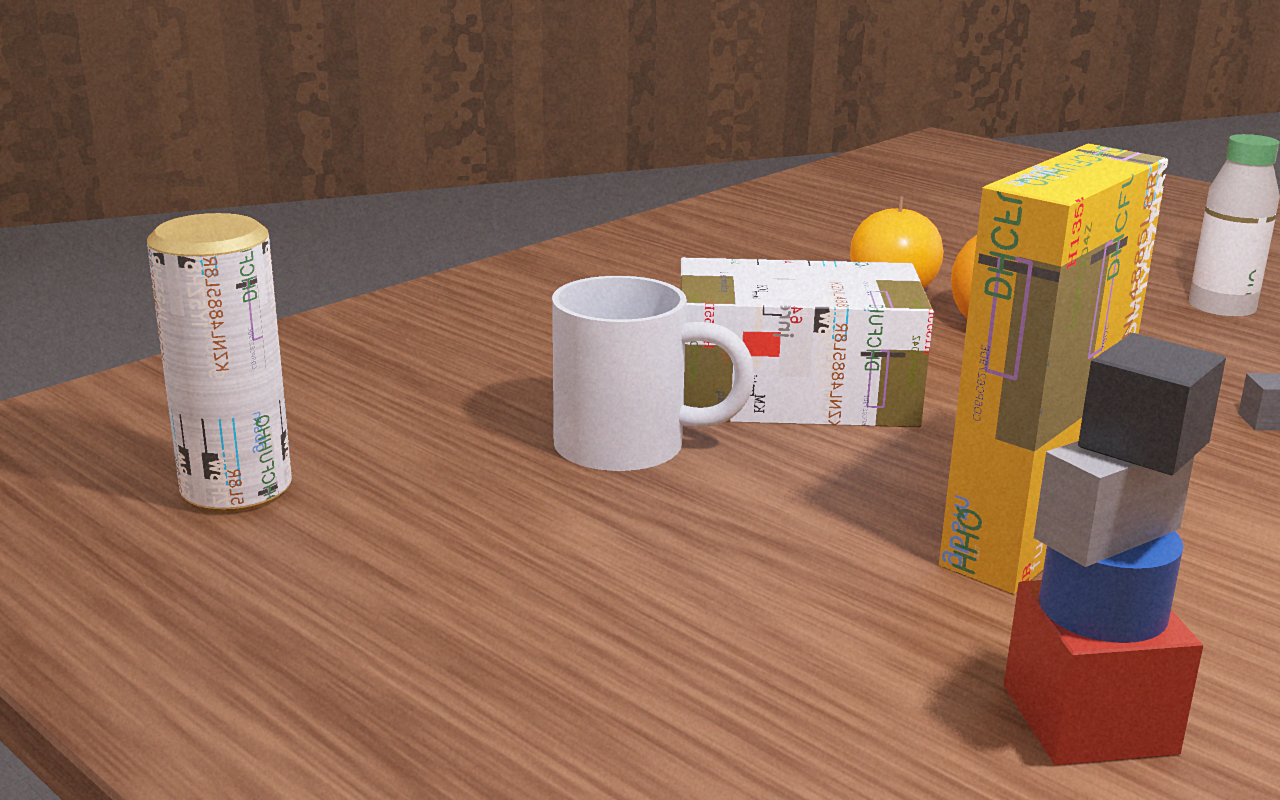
Which has the larger distance to the camera, the block near (1099, 687) or the bottle near (1237, 229)? Return JSON. -> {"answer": "bottle"}
Which is more close to camera, the mug near (631, 372) or the cylinder near (1114, 591)? Return JSON. -> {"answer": "cylinder"}
Compared with the spot at pixel (1131, 357), is the spot at pixel (1187, 46) farther from the camera? Return JSON. -> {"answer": true}
If you stretched a string from the bottle near (1237, 229) straight to the spot at pixel (1200, 367), how long would it be in inches? Return JSON. -> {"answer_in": 19.6}
Say how much deeper the spot at pixel (1212, 309) sits than the spot at pixel (1134, 737). Answer in inches. Return JSON. -> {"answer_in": 17.0}
How far does the camera sit from the spot at pixel (1200, 367) in inches? Return JSON. -> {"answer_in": 18.8}
checking depth order, the spot at pixel (704, 2) or the spot at pixel (177, 721) nearer the camera? Return JSON. -> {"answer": "spot at pixel (177, 721)"}
